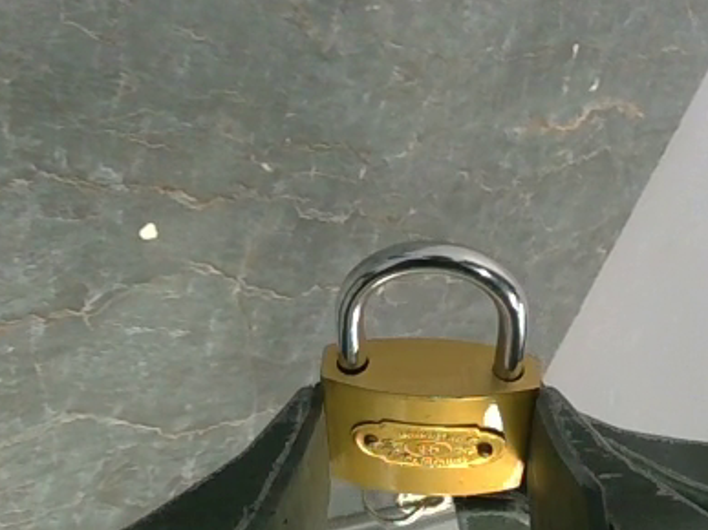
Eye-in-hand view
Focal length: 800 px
The brass padlock at column 434, row 395 sits 13.9 centimetres from the camera.
The surface at column 220, row 170 sits 30.5 centimetres from the camera.
The surface at column 615, row 92 sits 52.7 centimetres from the camera.
The surface at column 277, row 408 sits 40.1 centimetres from the camera.
The surface at column 522, row 373 sits 14.2 centimetres from the camera.
The surface at column 231, row 2 sits 27.7 centimetres from the camera.
